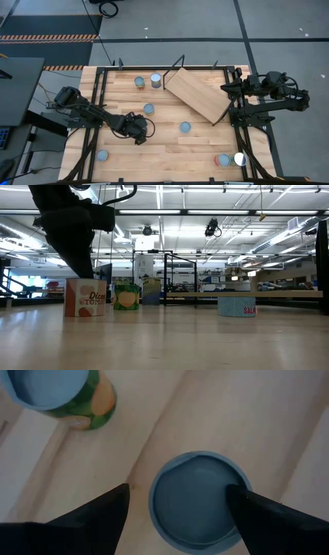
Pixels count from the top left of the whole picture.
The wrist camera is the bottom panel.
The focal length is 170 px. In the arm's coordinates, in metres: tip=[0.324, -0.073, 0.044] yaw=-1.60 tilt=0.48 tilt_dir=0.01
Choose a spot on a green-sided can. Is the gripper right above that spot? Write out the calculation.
Green-sided can: at (67, 393)
Where the gripper would land: (180, 493)
Offset right in the picture ≈ -0.078 m
Offset up in the picture ≈ 0.069 m
Picture right, in the arm's axes = (cos(yaw), sin(yaw)) = (cos(-1.60), sin(-1.60)) = (-0.029, -1.000)
Picture up, in the arm's axes = (-sin(yaw), cos(yaw)) = (1.000, -0.029)
Move = offset right × picture right + offset up × picture up = -0.078 × (-0.029, -1.000) + 0.069 × (1.000, -0.029) = (0.071, 0.076) m
Goal = tip + move = (0.324, -0.073) + (0.071, 0.076) = (0.395, 0.003) m
Distance to move = √(0.071² + 0.076²) = 0.104 m
Lined up (within 0.02 m)? 0.104 ≥ 0.02, so no
